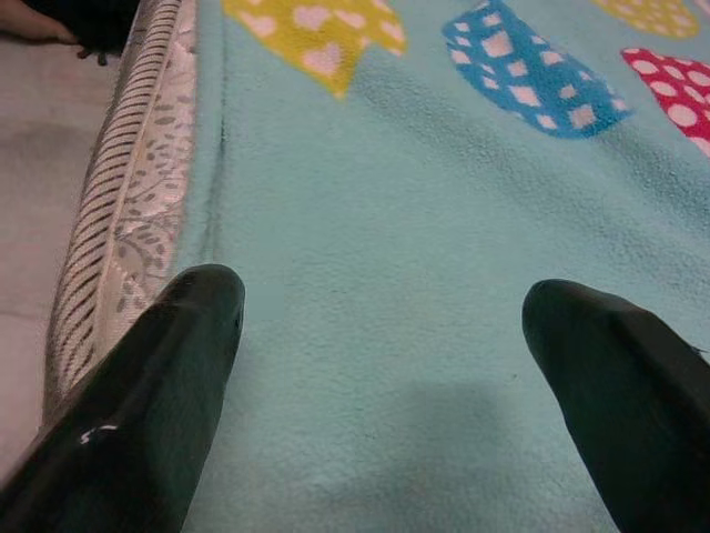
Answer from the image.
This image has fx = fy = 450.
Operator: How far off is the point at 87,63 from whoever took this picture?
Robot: 80.8 centimeters
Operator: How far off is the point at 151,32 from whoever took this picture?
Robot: 19.9 centimeters
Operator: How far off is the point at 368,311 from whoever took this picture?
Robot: 14.1 centimeters
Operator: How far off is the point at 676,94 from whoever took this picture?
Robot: 29.8 centimeters
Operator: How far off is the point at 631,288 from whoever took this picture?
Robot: 17.7 centimeters
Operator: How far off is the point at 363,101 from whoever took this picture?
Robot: 20.3 centimeters
